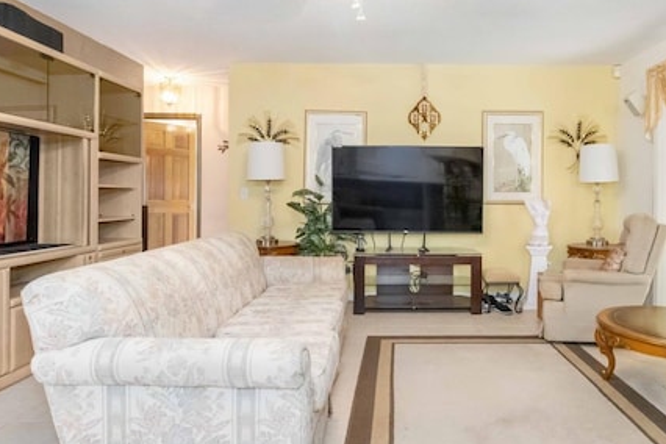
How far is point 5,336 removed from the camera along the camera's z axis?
315 centimetres

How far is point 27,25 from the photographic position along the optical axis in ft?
10.8

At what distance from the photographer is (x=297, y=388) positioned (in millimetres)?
1611

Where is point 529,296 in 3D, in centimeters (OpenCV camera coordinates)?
(198, 75, 479)

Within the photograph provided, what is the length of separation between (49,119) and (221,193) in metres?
2.92

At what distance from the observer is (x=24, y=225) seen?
360cm

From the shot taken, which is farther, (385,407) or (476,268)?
(476,268)

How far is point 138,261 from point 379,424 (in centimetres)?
136

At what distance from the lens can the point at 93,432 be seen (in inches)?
68.0

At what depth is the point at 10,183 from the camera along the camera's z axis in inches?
137

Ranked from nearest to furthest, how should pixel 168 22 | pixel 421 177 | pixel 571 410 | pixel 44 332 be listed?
pixel 44 332 → pixel 571 410 → pixel 168 22 → pixel 421 177

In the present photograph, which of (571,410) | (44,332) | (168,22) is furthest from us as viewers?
(168,22)

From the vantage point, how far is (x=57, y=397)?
5.74 ft

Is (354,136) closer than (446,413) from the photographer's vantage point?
No

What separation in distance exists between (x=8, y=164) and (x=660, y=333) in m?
4.01

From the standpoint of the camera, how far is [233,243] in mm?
3438

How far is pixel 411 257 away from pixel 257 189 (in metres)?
1.82

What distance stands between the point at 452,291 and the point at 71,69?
12.5ft

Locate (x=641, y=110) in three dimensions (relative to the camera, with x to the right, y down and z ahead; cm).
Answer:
(290, -105, 430)

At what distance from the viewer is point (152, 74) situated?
19.1ft

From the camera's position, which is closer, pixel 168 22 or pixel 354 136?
pixel 168 22

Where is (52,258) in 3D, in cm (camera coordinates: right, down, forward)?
(-186, 24, 360)

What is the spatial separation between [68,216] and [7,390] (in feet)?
4.08
